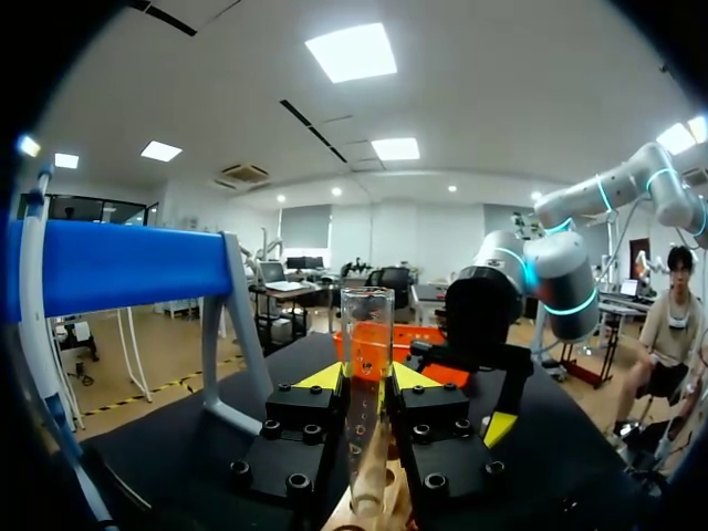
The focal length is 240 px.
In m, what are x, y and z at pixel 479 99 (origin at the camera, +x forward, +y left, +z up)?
(1.571, -1.089, 1.707)

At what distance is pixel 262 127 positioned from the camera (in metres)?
2.212

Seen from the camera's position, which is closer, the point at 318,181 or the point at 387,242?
the point at 318,181

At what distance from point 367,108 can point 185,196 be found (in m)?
3.875

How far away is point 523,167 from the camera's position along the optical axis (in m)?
2.770

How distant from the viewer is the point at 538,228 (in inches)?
73.48

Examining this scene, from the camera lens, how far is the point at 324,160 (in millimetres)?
3344

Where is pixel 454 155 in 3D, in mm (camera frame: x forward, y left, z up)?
(2898, -1273, 1754)

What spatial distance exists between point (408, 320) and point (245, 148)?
3.739m

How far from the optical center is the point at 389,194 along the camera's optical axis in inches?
188.29

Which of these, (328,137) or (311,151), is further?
(311,151)

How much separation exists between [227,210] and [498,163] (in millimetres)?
5416

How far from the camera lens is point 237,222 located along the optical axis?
484.6 centimetres

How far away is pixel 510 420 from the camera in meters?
0.132

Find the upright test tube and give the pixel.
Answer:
[367, 333]

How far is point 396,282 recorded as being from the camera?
3385 millimetres

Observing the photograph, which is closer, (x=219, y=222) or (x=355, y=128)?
(x=355, y=128)

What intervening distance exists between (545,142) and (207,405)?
3534 mm
